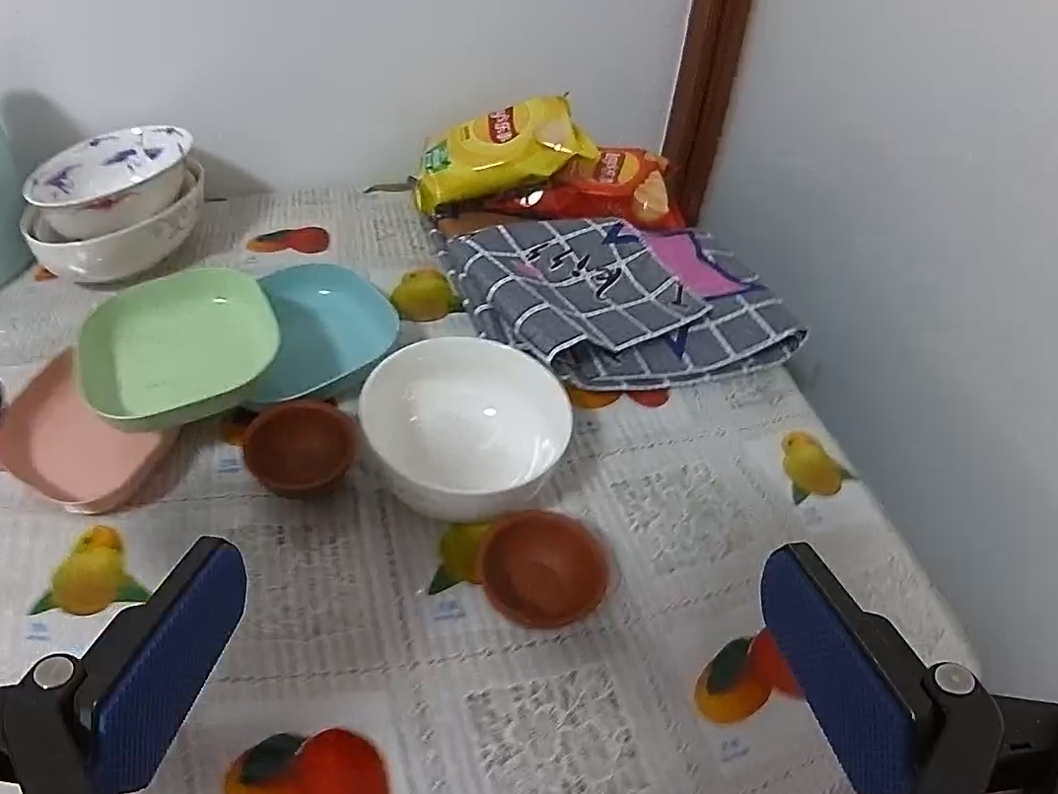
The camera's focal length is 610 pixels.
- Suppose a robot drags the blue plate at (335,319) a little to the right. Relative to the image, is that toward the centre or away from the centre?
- toward the centre
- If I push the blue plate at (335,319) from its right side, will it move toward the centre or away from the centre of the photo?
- away from the centre
